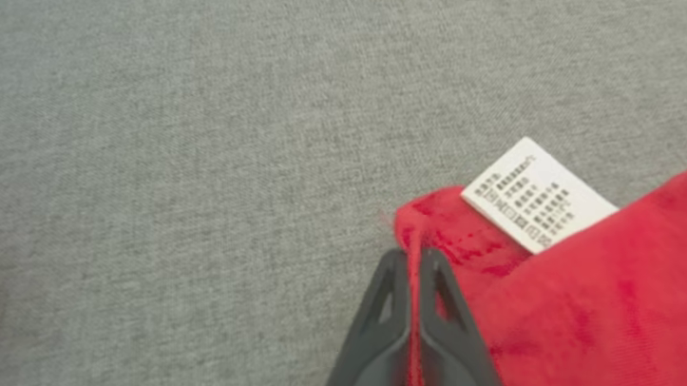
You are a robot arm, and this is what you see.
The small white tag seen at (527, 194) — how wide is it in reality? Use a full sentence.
The physical width of the small white tag seen at (527, 194) comes out to 2.7 centimeters.

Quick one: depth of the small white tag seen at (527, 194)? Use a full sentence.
The camera sees the small white tag seen at (527, 194) at a depth of 11.8 centimeters.

